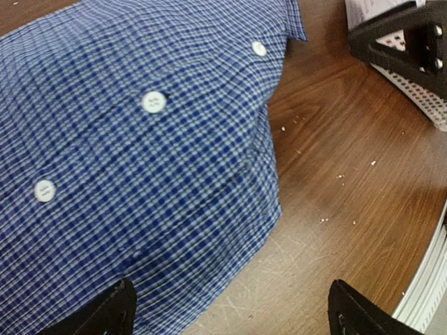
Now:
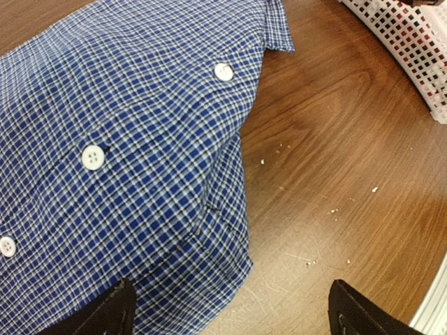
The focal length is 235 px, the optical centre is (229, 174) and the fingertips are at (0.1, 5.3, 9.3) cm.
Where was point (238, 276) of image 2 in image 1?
[271, 219]
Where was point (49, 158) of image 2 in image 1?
[103, 103]
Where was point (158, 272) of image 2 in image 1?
[214, 202]
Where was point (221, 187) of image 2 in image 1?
[259, 138]
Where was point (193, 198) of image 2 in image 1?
[246, 138]
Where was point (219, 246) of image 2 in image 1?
[262, 185]
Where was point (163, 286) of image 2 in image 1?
[217, 216]
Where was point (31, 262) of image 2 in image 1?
[71, 206]
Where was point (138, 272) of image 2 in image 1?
[195, 203]
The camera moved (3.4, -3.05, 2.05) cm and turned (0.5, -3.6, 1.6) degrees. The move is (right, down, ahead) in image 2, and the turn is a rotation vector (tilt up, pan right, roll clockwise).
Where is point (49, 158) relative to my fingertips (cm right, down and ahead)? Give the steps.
Same point in image 1: (103, 103)
Lens distortion: too large to triangulate
Depth by eye ≈ 10.5 cm
Right of the camera ≈ -10.1 cm
Down from the camera ≈ -0.9 cm
Offset = (right, down, depth) - fingertips = (-10.1, -0.9, 10.5) - (0.1, 5.3, 9.3) = (-10.2, -6.2, 1.2) cm
Between the fingers? no
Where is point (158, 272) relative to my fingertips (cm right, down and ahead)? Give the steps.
Same point in image 1: (214, 202)
Lens distortion: too large to triangulate
Depth by eye ≈ 11.1 cm
Right of the camera ≈ -3.6 cm
Down from the camera ≈ 5.1 cm
Offset = (right, down, depth) - fingertips = (-3.6, 5.1, 11.1) - (0.1, 5.3, 9.3) = (-3.7, -0.2, 1.8) cm
Between the fingers? no
